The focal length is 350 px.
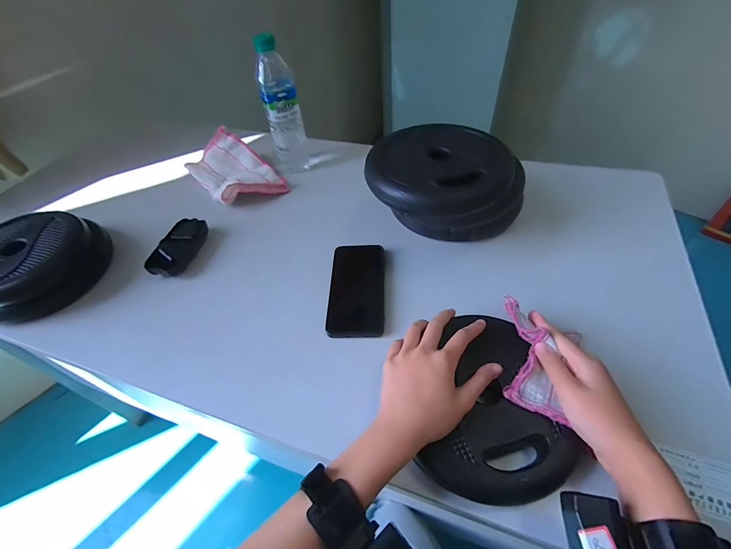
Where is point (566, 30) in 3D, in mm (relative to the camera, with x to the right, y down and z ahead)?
(816, -986, 1402)

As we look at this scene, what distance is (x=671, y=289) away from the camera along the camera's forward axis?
421 mm

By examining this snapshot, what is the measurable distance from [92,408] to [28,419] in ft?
0.687

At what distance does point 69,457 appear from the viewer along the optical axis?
1069 millimetres

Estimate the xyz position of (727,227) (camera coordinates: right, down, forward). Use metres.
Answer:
(1.511, -0.198, 1.445)

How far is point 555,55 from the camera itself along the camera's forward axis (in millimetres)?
1453

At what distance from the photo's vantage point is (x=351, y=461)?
0.912ft

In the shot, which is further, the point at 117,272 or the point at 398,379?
the point at 117,272

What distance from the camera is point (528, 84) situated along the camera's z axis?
1509 millimetres

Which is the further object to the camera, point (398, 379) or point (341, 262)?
point (341, 262)

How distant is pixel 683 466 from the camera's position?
1.033 ft

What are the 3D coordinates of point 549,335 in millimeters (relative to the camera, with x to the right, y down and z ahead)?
(187, 62, 350)

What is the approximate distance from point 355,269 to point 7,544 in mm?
1377

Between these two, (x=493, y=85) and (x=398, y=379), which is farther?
(x=493, y=85)

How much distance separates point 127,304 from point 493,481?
20.79 inches

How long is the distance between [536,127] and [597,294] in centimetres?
142.3

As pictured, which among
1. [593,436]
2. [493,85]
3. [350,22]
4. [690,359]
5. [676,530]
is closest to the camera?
[676,530]

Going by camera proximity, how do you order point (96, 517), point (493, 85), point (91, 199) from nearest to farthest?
point (91, 199), point (96, 517), point (493, 85)

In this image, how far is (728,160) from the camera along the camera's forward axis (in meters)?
1.414

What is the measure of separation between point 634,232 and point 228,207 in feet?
2.100

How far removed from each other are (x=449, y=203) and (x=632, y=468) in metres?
0.299

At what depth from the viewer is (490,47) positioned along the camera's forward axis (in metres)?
1.301

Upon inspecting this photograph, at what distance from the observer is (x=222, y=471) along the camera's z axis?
1065mm
